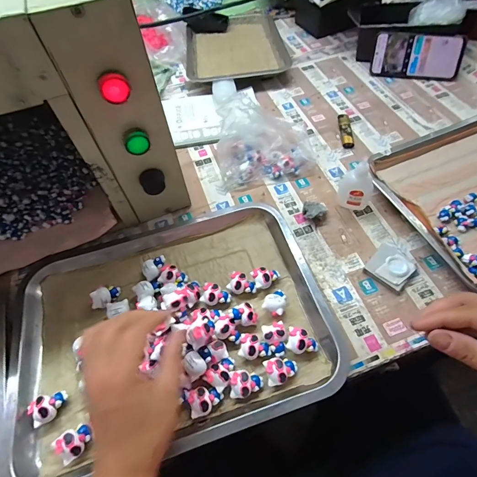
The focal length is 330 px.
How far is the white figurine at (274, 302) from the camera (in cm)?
39.6
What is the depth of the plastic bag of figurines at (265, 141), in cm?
51.8
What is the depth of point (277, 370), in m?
0.337
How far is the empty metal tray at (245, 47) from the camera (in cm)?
75.3
